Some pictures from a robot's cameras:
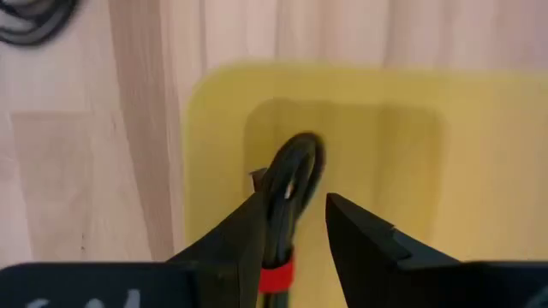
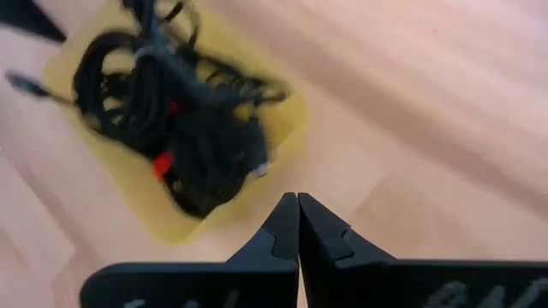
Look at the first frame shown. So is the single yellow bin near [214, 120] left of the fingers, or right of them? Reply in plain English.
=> Relative to the gripper, the single yellow bin near [214, 120] is on the left.
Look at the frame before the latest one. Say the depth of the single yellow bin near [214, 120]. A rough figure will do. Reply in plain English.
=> The estimated depth of the single yellow bin near [214, 120] from the camera is 6 in.
